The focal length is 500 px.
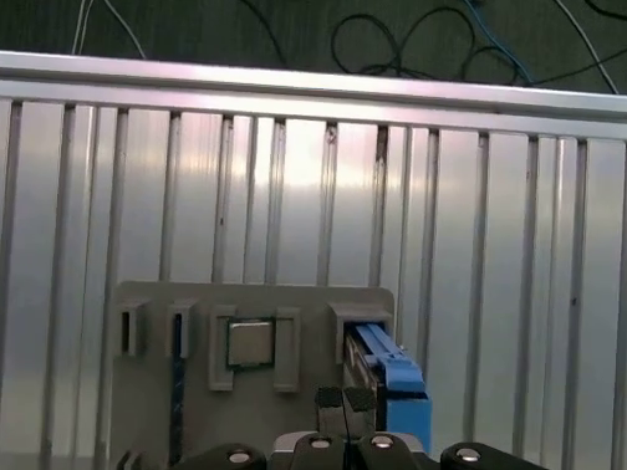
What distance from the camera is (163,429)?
363 millimetres

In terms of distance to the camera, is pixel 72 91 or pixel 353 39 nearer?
pixel 72 91

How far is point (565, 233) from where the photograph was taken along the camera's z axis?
389 millimetres

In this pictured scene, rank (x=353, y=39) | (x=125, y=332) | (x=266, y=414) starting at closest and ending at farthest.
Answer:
(x=125, y=332), (x=266, y=414), (x=353, y=39)

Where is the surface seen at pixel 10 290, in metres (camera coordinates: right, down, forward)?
(-0.228, 0.042, 0.368)

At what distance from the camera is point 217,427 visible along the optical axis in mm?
368

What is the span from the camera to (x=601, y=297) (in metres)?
0.390

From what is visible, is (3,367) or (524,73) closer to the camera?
(3,367)

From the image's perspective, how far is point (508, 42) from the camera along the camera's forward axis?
1.241 m

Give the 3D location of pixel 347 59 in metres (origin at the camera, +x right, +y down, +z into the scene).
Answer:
(0.086, -0.439, 1.216)

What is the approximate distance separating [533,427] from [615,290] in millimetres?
126

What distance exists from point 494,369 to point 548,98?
0.217 metres

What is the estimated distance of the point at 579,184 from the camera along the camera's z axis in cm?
39.2

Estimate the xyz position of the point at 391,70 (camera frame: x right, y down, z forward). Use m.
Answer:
(0.195, -0.413, 1.223)

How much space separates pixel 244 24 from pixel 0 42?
1.985 ft

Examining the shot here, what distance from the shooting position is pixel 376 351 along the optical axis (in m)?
0.258

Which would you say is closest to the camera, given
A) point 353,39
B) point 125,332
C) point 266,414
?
point 125,332

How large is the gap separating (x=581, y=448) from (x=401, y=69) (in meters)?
1.020

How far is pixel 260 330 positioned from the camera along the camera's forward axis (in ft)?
1.186

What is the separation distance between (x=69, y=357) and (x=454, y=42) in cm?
117.1

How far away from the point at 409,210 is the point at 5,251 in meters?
0.311

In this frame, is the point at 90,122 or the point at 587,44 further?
the point at 587,44

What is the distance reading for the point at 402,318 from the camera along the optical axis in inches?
15.06
